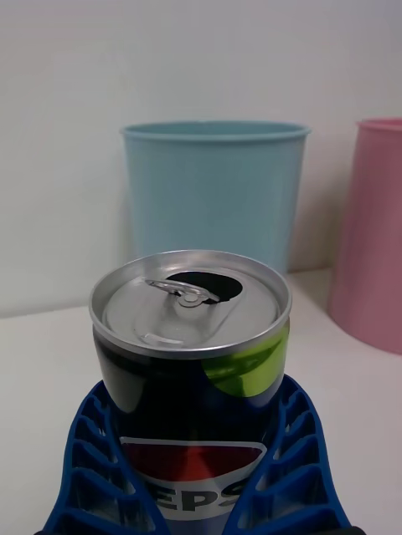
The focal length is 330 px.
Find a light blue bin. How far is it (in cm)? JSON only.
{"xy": [246, 188], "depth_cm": 24.5}
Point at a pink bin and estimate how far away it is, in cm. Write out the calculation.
Position in the image: (366, 292)
Opposite edges: (365, 120), (365, 341)
Apparent size = 341 - 120 = 221 px
Actual size: about 23.5 cm
Distance from the camera = focal length * actual size / apparent size = 330 * 23.5 / 221 = 35.1 cm
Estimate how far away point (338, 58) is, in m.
0.390
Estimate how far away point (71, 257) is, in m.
0.413
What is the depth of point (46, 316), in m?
0.433
